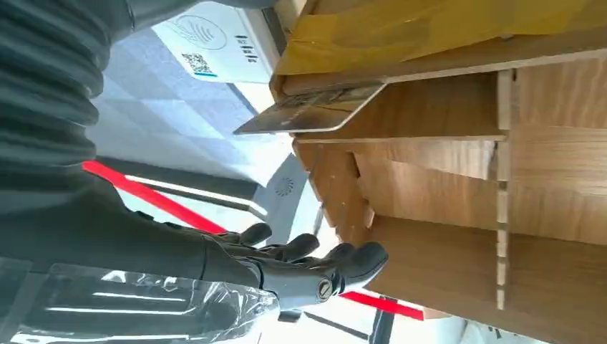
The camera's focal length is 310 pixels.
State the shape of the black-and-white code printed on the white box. Square
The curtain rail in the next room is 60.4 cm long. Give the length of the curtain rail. 60.4 cm
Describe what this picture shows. A black robotic hand reaches toward a wooden unit with compartments, with a thin flat item sticking out of it, a white box nearby and a red strip behind the hand.
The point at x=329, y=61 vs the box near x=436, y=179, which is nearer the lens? The point at x=329, y=61.
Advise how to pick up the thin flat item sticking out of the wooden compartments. Pinch it gently by its edges
